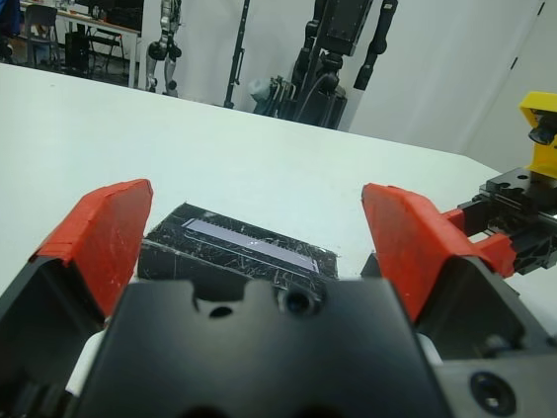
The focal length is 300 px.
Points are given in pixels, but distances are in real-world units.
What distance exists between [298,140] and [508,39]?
7.236 feet

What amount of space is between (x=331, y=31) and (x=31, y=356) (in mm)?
1324

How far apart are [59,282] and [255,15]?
2.609 meters

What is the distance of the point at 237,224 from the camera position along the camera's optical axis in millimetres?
191

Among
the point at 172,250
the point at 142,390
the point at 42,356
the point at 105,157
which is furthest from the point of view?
the point at 105,157

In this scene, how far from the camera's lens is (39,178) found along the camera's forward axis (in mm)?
220

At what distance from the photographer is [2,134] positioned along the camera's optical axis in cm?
26.1

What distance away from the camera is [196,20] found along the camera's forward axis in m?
2.211

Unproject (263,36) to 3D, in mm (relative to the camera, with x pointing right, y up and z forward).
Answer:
(-119, 1314, 2291)

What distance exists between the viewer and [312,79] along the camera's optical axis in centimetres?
124.2

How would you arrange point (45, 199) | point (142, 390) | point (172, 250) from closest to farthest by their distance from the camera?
point (142, 390)
point (172, 250)
point (45, 199)

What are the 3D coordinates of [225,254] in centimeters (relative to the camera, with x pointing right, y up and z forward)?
(-2.9, -2.5, 16.2)

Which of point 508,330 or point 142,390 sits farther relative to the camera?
point 508,330

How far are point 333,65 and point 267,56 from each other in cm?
132.9

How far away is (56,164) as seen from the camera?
24.3 centimetres

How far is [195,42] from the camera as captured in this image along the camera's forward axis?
2.271 m

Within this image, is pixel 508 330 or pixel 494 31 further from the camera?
pixel 494 31

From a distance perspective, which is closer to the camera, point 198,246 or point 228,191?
point 198,246

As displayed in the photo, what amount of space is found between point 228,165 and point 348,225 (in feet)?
0.491

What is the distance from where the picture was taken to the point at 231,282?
6.00 inches

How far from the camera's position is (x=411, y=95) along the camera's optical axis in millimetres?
2072

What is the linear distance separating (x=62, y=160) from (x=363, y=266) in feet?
0.892

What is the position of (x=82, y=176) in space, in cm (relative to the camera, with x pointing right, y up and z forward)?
(-16.3, 2.7, 23.8)
